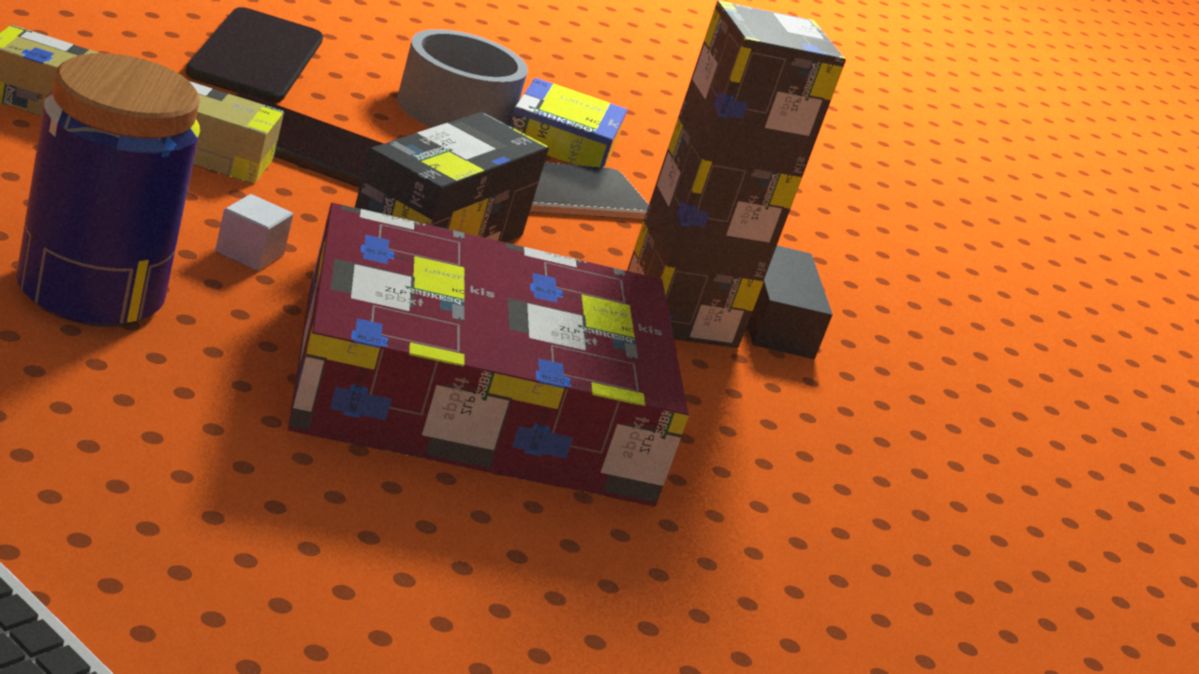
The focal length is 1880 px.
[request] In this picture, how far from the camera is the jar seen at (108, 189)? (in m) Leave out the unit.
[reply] 1.00
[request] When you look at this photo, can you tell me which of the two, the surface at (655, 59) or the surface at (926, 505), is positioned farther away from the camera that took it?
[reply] surface at (655, 59)
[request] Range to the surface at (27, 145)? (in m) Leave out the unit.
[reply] 1.21
